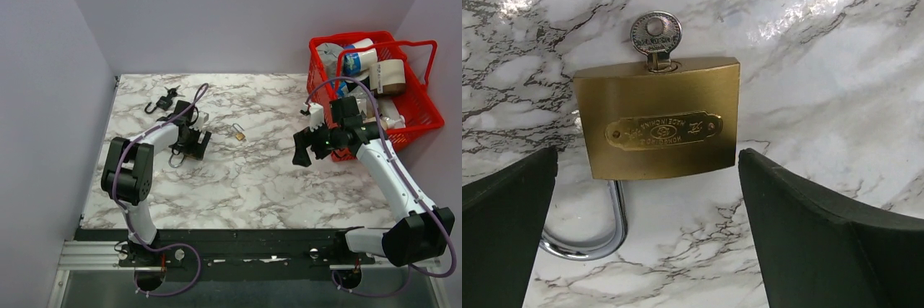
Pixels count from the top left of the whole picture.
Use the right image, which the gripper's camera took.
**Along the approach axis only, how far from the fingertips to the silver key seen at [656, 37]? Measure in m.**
0.023 m

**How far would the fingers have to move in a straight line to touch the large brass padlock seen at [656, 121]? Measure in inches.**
0.9 in

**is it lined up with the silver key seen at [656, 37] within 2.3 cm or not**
nope

